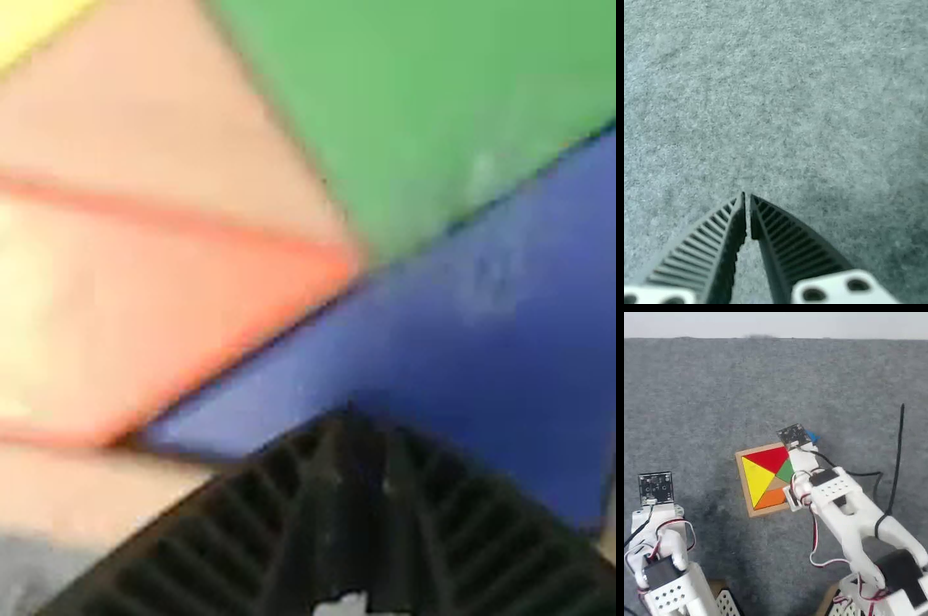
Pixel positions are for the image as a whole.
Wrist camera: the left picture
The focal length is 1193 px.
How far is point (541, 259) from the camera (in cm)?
11.8
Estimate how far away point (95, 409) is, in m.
0.12
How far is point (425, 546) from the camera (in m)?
0.11
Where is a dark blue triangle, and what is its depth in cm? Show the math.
Location: (501, 332)
Edges: (421, 249), (598, 529)
Size in the image = √((598 − 421)² + (529 − 249)²) = 331 px
True size ≈ 3.4 cm
Distance from the camera = focal length × true size / size in the image = 1193 × 3.4 / 331 = 12.3 cm
